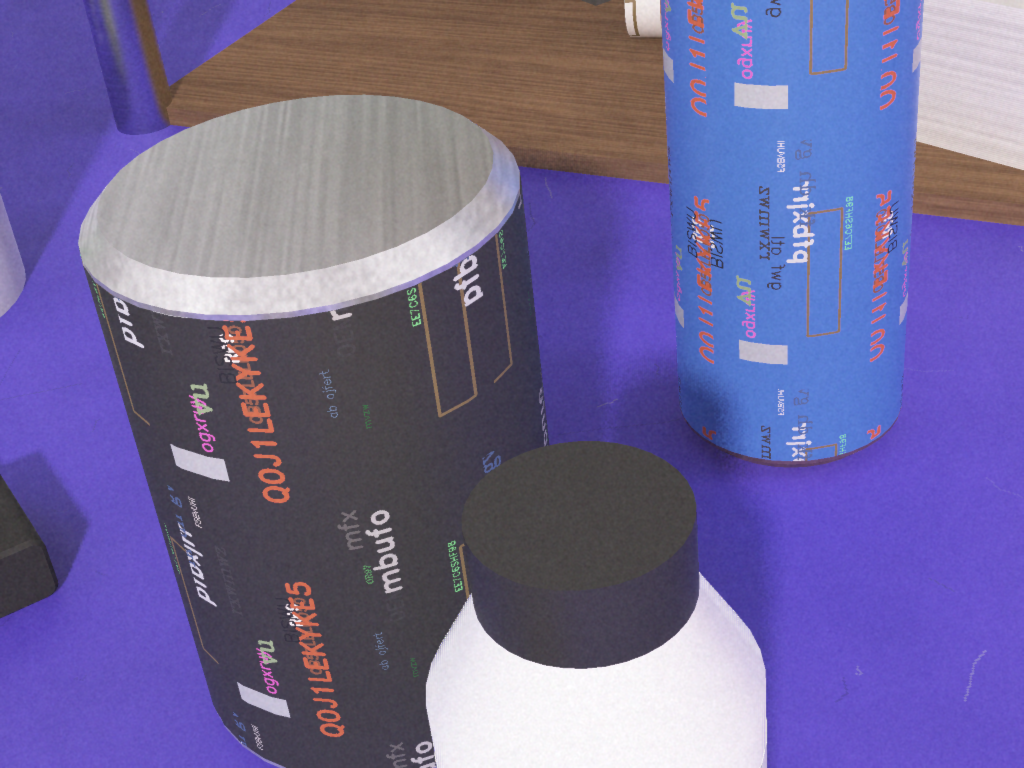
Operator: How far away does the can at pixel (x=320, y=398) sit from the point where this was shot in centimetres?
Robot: Approximately 23.2 centimeters
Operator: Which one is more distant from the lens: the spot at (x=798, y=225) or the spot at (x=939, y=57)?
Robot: The spot at (x=939, y=57)
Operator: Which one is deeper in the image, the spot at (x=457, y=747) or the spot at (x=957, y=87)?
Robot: The spot at (x=957, y=87)
